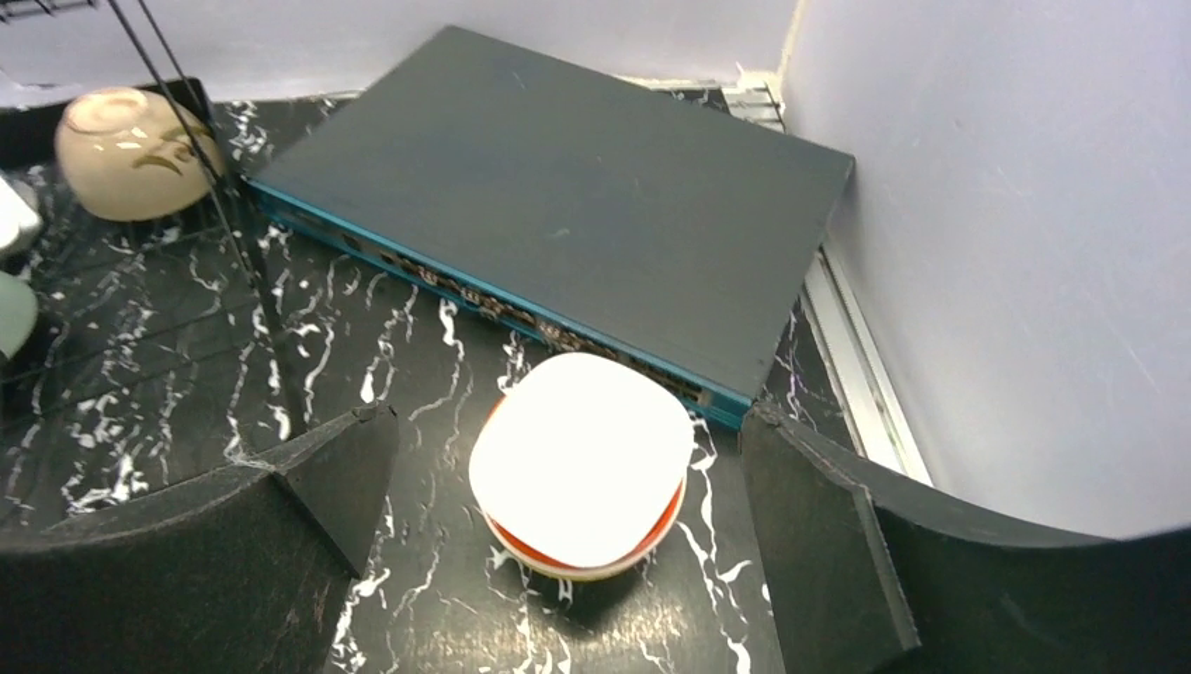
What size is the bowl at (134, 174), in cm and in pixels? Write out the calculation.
True span ≈ 10.4 cm
Opposite edges: (115, 87), (159, 216)
Apparent span = √((159 - 115)² + (216 - 87)²) = 136 px
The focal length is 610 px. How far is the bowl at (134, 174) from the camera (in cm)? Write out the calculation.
Distance from the camera = focal length · true span / apparent span = 610 · 10.4 / 136 = 46.6 cm
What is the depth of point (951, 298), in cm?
42.9
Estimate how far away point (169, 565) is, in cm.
7.0
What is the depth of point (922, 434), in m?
0.465
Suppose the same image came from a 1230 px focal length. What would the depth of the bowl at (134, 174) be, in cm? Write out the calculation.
Distance from the camera = focal length · true span / apparent span = 1230 · 10.4 / 136 = 94.1 cm
